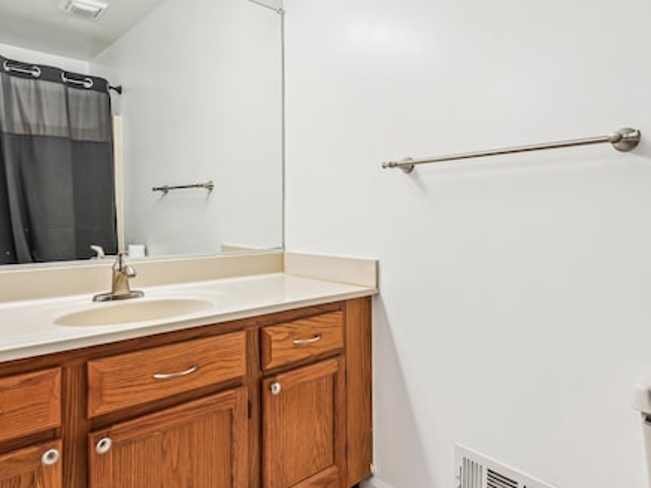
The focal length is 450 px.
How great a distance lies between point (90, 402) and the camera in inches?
40.1

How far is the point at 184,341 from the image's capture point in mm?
1174

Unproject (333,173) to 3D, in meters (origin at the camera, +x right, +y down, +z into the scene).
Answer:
(0.03, -0.29, 1.80)

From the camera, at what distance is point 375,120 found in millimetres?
1625

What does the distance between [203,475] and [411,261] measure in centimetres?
89

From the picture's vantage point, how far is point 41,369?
95 cm

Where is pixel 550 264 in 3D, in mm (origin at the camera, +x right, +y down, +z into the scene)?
(598, 53, 1223)

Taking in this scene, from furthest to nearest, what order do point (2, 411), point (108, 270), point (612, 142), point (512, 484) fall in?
point (108, 270) > point (512, 484) > point (612, 142) > point (2, 411)

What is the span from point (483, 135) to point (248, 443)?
1139 mm

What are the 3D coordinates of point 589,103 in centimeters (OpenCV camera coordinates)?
(66, -35, 113)

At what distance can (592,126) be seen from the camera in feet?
3.70

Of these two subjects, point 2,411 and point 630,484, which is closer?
point 2,411

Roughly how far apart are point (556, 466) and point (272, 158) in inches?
59.5

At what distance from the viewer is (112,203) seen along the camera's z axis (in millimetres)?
1600

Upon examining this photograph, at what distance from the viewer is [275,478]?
139cm

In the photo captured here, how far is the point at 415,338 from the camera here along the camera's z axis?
155cm

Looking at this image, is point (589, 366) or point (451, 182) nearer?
point (589, 366)

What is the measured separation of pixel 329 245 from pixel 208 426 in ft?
2.76

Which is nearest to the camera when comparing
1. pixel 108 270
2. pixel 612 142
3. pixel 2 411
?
pixel 2 411

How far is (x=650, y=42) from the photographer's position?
103 cm

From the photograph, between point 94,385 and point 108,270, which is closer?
point 94,385

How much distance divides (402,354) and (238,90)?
50.7 inches

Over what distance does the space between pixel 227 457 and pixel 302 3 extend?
1763 millimetres
